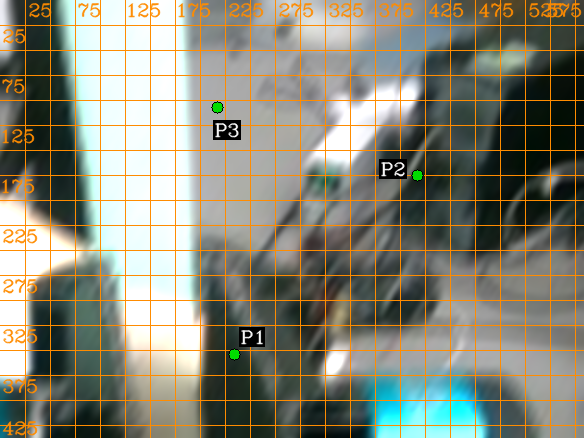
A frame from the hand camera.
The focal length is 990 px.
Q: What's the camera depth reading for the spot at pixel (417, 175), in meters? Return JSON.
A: {"result_m": 1.90}
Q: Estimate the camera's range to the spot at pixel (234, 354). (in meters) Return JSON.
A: {"result_m": 0.09}
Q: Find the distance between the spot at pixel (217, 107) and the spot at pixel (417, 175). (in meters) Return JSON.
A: {"result_m": 0.64}
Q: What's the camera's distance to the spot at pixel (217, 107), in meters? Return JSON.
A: {"result_m": 2.37}
